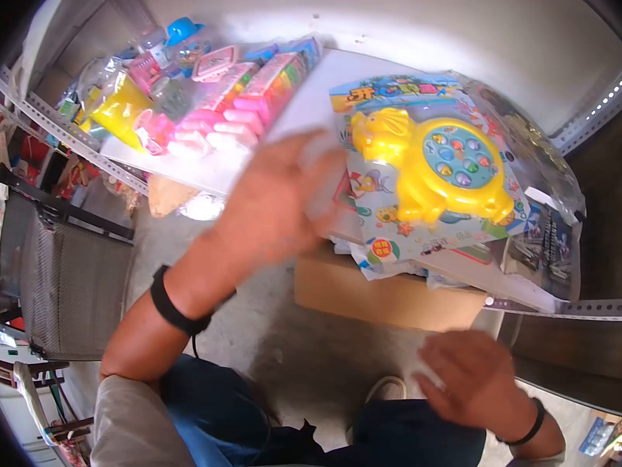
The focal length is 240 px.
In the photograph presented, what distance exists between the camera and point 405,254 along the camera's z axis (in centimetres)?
27.0

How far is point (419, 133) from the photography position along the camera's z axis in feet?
0.93

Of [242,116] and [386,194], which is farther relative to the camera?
[242,116]

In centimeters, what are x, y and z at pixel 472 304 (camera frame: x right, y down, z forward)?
(36.7, 16.1, 44.1)

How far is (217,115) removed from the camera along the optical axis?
34.5 cm

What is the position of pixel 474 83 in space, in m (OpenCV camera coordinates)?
(0.321, -0.308, 0.326)

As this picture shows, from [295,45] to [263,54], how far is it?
0.06 meters

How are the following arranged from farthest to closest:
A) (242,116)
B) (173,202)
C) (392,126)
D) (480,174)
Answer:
1. (173,202)
2. (242,116)
3. (392,126)
4. (480,174)

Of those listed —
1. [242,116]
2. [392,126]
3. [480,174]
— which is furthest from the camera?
[242,116]

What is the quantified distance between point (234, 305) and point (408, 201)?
22.10 inches

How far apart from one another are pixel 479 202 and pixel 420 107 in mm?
196

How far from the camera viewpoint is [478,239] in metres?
0.25

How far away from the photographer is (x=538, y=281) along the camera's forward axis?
0.823ft

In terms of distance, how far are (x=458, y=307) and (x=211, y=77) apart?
0.73 metres

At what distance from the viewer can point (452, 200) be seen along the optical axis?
25.9 cm

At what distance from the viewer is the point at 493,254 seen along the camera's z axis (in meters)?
0.28

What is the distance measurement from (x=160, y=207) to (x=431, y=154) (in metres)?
0.80

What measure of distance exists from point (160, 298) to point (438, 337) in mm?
293

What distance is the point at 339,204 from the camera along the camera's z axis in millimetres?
318

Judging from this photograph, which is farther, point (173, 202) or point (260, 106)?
point (173, 202)

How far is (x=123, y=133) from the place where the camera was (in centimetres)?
34.4

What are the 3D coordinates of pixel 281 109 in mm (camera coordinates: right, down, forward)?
(-54, -213, 372)

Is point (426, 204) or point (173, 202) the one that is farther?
point (173, 202)
